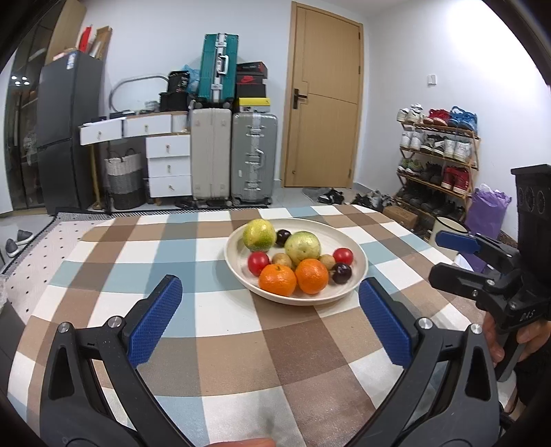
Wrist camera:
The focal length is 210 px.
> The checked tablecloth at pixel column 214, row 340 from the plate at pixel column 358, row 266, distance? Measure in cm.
23.9 cm
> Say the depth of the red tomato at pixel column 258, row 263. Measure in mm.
293 mm
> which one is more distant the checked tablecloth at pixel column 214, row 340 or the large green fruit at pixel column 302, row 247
the large green fruit
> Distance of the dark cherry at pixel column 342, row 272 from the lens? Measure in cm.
28.6 cm
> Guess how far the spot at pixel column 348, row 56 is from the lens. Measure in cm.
195.0 cm
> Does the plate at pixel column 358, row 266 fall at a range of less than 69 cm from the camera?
yes
